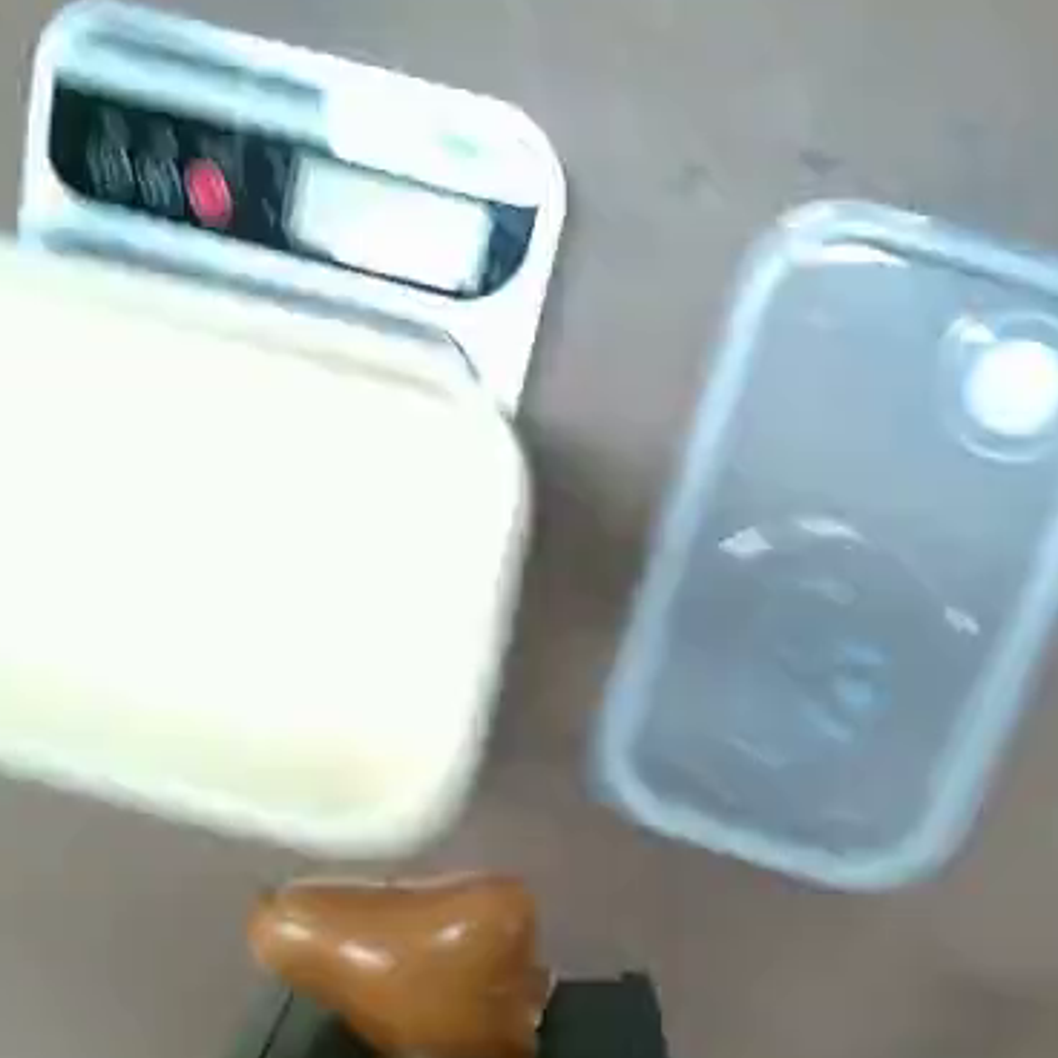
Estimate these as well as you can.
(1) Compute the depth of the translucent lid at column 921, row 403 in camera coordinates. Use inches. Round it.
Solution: about 12in
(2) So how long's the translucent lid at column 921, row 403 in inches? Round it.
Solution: about 8in
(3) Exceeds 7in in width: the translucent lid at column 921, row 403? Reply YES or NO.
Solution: NO
